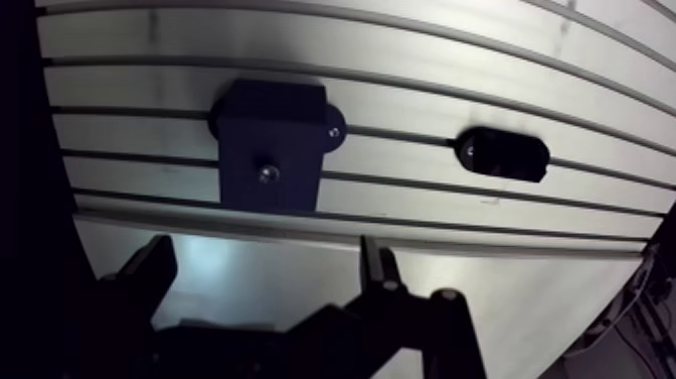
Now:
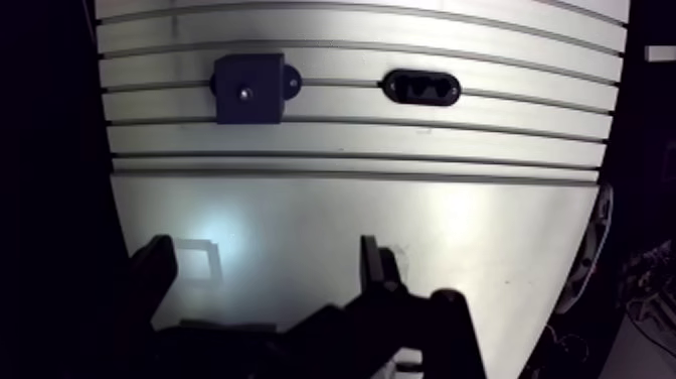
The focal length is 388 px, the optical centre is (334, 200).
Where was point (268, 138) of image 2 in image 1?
hidden
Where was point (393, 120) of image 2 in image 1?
[457, 186]
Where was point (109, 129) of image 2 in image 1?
[66, 160]
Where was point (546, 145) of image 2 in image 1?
[609, 219]
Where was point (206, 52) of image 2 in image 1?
[203, 72]
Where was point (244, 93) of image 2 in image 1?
[267, 172]
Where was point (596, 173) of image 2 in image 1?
[643, 244]
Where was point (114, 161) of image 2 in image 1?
[76, 197]
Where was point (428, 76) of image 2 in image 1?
[516, 141]
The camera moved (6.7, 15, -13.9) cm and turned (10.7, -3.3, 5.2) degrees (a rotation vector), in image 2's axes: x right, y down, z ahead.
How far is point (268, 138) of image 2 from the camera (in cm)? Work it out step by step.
In image 1: hidden, so can't triangulate
Estimated depth: about 51.1 cm
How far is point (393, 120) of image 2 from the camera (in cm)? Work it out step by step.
In image 1: (457, 186)
Lens distortion: small
Corrected for the turn = (457, 186) rotated by (-10.7, 3.3, -5.2) degrees = (485, 247)
Shift in y = 247 - 120 = 127 px
Pixels from centre = 247 - 200 = 47 px
Depth = (focal length * move down - pixels from centre * move ahead) / shift = (388 * 15 - 47 * (-13.9)) / 127 = (5820 - (-653.3)) / 127 = 6473.3 / 127 = 51.0 cm
